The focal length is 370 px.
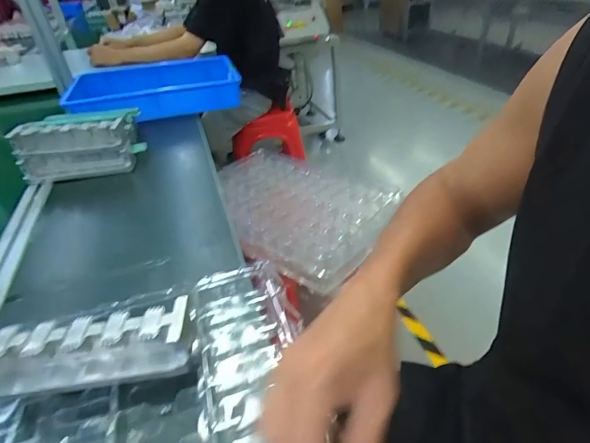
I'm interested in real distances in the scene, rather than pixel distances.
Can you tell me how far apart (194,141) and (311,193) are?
353mm

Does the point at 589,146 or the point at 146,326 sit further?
the point at 146,326

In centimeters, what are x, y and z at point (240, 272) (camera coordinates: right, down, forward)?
(-6.5, 6.1, 45.5)

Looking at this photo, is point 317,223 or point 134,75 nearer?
point 317,223

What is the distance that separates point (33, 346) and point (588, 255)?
43.4 centimetres

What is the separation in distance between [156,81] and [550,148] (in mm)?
1265

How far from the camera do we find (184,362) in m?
0.356

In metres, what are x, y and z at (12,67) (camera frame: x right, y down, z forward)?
(-1.180, -0.644, 1.654)

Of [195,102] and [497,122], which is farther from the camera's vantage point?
[195,102]

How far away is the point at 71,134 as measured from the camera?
726 mm

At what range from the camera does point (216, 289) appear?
455 millimetres

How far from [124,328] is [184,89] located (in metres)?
0.761

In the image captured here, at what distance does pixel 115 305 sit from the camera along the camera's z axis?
0.430m

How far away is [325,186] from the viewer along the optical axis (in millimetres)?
1026

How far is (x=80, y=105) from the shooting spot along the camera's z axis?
2.995 feet

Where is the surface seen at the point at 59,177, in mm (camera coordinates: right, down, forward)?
(-456, -85, 760)

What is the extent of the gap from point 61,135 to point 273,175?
524mm

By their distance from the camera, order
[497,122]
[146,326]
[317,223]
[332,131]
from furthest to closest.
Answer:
[332,131] → [317,223] → [146,326] → [497,122]

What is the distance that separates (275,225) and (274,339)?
0.488 meters

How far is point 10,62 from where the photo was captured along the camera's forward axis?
1.724 m

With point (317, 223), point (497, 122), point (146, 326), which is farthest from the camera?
point (317, 223)

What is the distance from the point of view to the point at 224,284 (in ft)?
1.484

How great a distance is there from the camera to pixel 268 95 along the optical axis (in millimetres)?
1685
